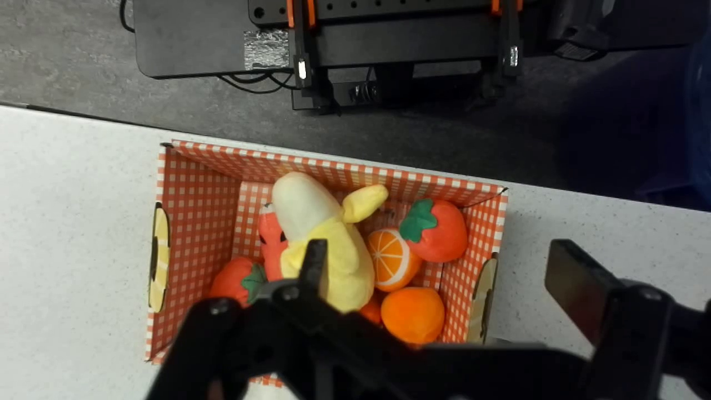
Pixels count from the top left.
Depth comparison of the spot at <431, 218> and the spot at <356, 105>: the farther is the spot at <356, 105>.
Seen from the camera, the spot at <103, 32> lies at a depth of 1297 mm.
The distance from the camera to the spot at <577, 139> is 1160 mm.
The spot at <275, 213> lies at roughly 336 mm from the camera.
The spot at <391, 293> is at a depth of 359 mm.
